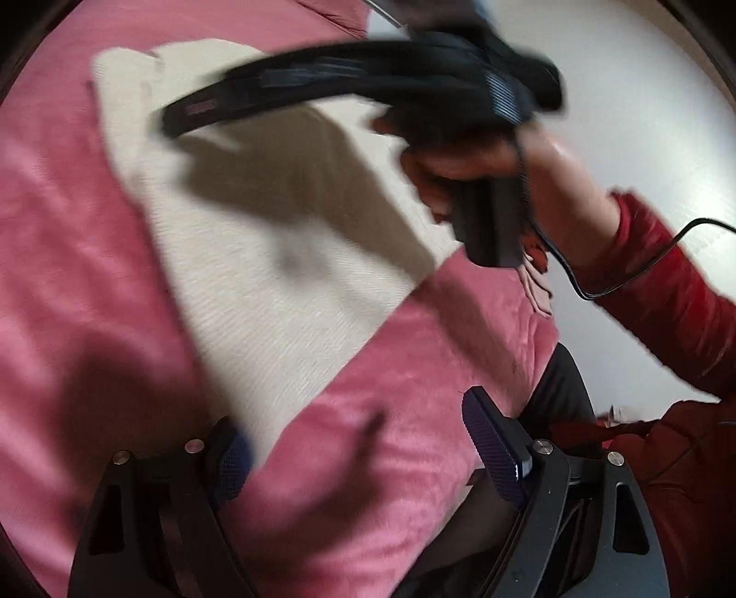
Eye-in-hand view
The cream knitted garment at pixel (276, 276) is less than 300 millimeters from camera, true? Reply YES or NO.
YES.

From this vantage point, how far off is the spot at pixel (366, 511), in millimeters? Answer in a sentence.
The spot at pixel (366, 511) appears at a camera distance of 107 millimeters.

What distance is there between the cream knitted garment at pixel (276, 276) and the spot at pixel (165, 285), in millimeters? Answer in a sentence.
The cream knitted garment at pixel (276, 276) and the spot at pixel (165, 285) are 51 millimeters apart.

What depth does the camera see the spot at pixel (159, 229) at, in millimeters? Answer in a sentence.
The camera sees the spot at pixel (159, 229) at a depth of 87 millimeters.

Can you tell how far the spot at pixel (259, 253) is from the camera, in millimeters? Answer in a sentence.
The spot at pixel (259, 253) is at a depth of 120 millimeters.

Determine whether the spot at pixel (272, 244) is positioned at a distance of less than 200 millimeters from the camera. Reply YES or NO.
YES.

Give me the range from the camera to the spot at pixel (165, 285). Measure in millimeters. Answer in a sentence.
The spot at pixel (165, 285) lies at roughly 88 millimeters from the camera.

